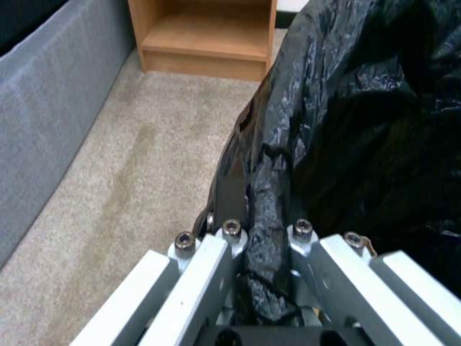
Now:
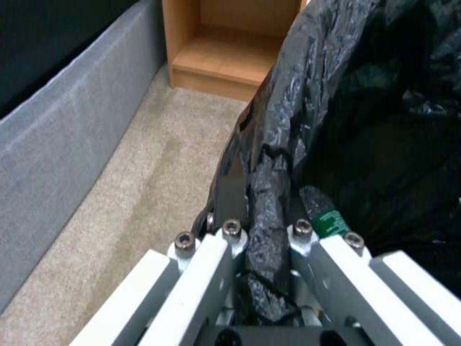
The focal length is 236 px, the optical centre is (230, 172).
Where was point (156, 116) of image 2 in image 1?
[128, 103]
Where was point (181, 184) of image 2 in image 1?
[156, 174]
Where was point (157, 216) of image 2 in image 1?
[130, 212]
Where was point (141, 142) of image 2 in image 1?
[111, 134]
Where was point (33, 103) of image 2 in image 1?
out of view
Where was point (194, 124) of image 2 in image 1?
[169, 108]
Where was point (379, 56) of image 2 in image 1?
moved
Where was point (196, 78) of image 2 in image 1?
[169, 58]
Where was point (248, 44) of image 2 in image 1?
[225, 16]
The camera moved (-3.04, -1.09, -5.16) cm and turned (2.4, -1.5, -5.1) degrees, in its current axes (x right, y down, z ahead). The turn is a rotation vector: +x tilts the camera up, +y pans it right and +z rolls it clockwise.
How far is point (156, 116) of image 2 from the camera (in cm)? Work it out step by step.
Same point in image 1: (128, 103)
Lens distortion: small, but non-square pixels can throw off triangulation
Depth by eye ≈ 71.3 cm
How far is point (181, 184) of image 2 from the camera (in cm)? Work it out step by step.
Same point in image 1: (156, 174)
Lens distortion: small
Without the rotation = (156, 174) rotated by (-2.4, 1.5, 5.1) degrees = (162, 178)
Shift in x = 162 - 181 = -19 px
Pixels from centre = 162 - 230 = -68 px
Depth = (focal length * move right - pixels from centre * move ahead) / shift = (236 * (-3.04) - (-68) * (-5.16)) / (-19) = (-717.44 - 350.88) / (-19) = -1068.32 / (-19) = 56.2 cm
